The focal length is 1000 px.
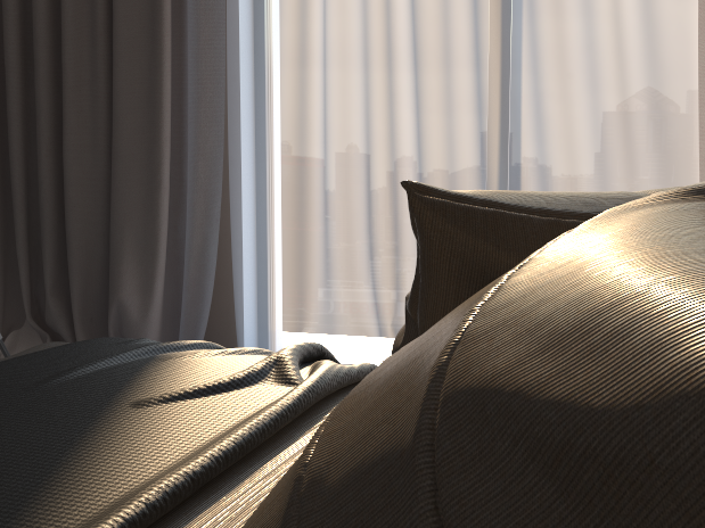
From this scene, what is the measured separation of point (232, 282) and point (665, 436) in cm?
318

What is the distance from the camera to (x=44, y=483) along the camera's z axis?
3.63 feet

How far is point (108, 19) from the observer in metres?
3.22

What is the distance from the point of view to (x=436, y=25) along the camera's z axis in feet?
9.91

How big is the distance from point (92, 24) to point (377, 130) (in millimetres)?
986

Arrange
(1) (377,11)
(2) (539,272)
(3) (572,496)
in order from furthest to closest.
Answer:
(1) (377,11)
(2) (539,272)
(3) (572,496)

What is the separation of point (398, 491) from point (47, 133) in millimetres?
3062

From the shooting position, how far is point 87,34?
10.7ft

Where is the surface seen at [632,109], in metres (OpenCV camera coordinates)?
(0.86, -0.47, 3.00)

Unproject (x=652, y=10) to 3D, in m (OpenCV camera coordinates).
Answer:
(0.89, -0.76, 2.91)

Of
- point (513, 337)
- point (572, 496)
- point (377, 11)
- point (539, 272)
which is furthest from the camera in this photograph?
point (377, 11)

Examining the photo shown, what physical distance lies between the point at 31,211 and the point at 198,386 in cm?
224

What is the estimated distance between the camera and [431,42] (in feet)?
9.93

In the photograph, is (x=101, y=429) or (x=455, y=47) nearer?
(x=101, y=429)

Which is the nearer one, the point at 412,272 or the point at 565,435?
the point at 565,435

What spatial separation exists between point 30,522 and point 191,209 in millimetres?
2276

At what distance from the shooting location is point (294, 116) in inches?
126

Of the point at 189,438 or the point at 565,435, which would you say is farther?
the point at 189,438

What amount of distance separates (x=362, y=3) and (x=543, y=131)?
0.69 m

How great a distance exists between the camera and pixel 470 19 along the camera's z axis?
10.1 ft

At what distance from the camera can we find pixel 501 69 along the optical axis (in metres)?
3.02

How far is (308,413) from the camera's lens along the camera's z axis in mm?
1381

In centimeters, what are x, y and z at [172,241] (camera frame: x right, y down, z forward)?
(-59, -8, 334)
